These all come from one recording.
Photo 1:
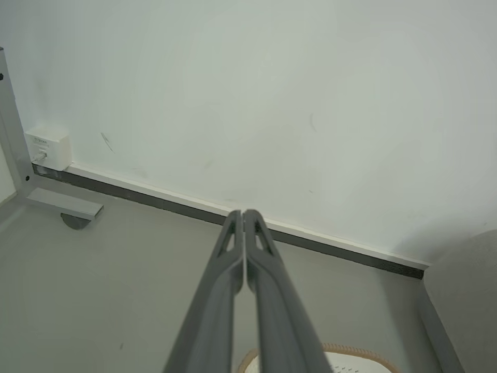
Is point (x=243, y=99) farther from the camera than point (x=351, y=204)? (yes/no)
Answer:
no
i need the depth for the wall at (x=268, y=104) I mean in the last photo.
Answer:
542 mm
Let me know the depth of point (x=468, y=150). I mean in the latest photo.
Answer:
561 mm
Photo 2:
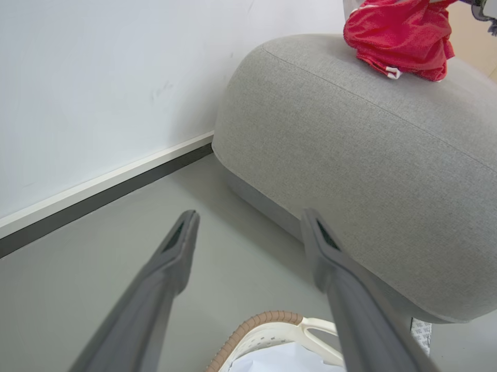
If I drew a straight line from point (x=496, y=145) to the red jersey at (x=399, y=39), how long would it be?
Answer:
188 mm
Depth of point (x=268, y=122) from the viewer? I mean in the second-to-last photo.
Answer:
563 mm
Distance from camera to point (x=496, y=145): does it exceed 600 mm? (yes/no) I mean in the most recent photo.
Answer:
no
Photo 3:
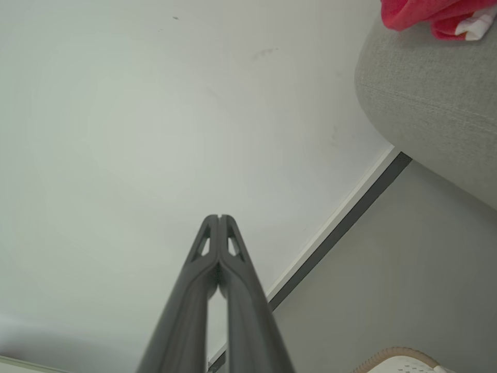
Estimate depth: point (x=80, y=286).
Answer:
674 mm
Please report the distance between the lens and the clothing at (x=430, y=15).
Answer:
226 mm
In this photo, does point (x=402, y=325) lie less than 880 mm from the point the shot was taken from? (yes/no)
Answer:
yes
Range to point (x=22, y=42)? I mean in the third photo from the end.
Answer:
501 mm
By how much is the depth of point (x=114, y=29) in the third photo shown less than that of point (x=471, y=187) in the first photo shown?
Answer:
179 mm
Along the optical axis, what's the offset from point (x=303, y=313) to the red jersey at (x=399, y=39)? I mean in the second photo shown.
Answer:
-72 mm
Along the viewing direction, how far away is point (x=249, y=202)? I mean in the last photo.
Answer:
617 mm
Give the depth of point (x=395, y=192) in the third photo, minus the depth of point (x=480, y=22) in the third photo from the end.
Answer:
202 mm
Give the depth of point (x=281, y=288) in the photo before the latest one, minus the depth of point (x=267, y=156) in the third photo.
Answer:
-121 mm
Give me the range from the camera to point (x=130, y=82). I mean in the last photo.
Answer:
471 mm
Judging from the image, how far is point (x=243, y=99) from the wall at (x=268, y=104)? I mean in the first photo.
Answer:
53 mm
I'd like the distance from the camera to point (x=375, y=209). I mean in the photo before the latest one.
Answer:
362 mm
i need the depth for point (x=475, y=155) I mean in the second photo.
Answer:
306 mm
